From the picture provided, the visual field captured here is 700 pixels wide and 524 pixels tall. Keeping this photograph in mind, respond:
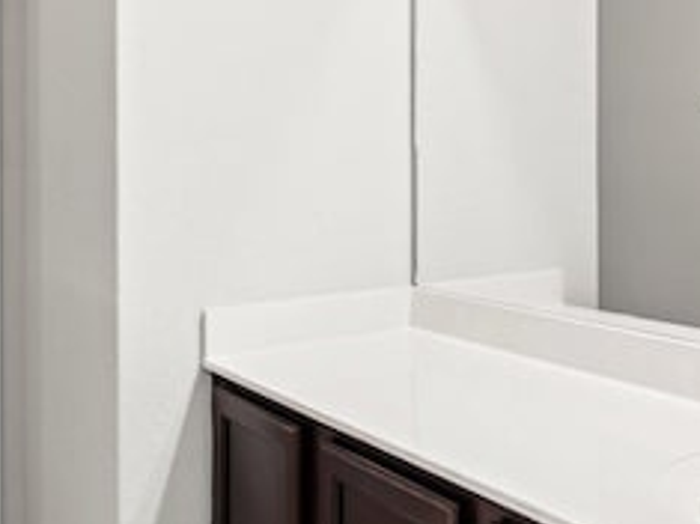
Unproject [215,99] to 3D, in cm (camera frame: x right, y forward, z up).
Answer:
(-28, 197, 35)

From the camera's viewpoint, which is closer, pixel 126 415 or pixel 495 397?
pixel 495 397

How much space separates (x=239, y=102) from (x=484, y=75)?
0.55 metres

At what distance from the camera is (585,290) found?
72.4 inches

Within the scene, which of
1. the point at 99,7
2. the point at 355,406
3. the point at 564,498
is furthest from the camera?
the point at 99,7

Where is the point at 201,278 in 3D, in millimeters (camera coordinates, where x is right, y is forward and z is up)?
(-309, 1992, -29)

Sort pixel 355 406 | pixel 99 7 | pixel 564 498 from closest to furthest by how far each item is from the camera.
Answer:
pixel 564 498 < pixel 355 406 < pixel 99 7

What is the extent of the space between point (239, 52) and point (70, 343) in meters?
0.79

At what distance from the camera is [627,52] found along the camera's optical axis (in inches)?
66.2

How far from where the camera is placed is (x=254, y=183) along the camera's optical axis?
203cm

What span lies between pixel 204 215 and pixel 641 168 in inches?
35.4

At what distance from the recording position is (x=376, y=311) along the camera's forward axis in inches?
87.0

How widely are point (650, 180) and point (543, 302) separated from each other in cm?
39

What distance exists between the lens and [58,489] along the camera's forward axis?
2.36 m

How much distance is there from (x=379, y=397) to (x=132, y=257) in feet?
1.98

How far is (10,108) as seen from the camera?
2.55 meters

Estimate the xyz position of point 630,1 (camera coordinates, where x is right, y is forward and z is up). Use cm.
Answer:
(52, 167, 49)

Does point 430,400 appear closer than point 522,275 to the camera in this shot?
Yes

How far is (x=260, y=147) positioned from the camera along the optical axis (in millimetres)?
2029

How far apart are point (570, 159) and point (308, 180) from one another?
1.94 ft

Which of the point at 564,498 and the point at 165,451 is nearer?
the point at 564,498

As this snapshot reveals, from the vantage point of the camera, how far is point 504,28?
201 cm

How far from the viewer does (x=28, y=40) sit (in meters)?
2.47
